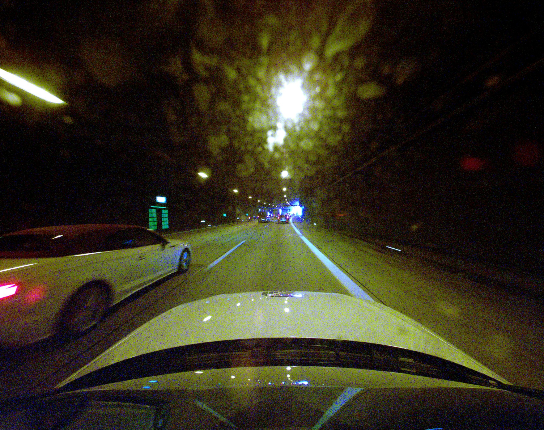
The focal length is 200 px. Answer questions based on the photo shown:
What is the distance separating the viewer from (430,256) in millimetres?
6357

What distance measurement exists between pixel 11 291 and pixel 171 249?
9.81ft

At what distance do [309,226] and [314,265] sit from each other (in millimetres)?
19335

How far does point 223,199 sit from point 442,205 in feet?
113

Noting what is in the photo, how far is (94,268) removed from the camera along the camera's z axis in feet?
9.16

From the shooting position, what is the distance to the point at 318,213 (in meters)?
29.3

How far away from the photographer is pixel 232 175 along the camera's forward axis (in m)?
17.8

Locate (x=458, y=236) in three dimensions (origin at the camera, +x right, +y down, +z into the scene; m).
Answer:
(5.35, 0.66, 5.98)

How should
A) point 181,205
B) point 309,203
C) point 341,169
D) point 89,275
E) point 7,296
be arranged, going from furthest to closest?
point 309,203 > point 181,205 > point 341,169 > point 89,275 > point 7,296

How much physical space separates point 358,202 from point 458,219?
24.4 feet

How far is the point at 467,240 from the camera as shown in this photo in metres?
5.67

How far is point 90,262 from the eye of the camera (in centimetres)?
277

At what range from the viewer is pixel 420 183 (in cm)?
740

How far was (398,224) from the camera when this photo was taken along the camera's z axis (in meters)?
8.96

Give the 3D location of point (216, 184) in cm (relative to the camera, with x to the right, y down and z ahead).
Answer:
(-645, -314, 2217)

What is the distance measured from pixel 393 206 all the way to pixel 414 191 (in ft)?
5.39

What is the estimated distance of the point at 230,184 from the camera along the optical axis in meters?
22.4

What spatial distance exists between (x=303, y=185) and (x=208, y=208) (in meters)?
14.3

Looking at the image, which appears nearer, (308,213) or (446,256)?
(446,256)

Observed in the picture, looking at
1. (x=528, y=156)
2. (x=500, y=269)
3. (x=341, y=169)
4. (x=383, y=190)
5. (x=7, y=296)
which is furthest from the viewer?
(x=341, y=169)

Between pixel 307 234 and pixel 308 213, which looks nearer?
pixel 307 234

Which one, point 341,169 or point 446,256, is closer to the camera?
point 446,256

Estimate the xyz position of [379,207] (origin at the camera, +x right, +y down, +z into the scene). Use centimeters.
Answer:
(540, -31, 1057)
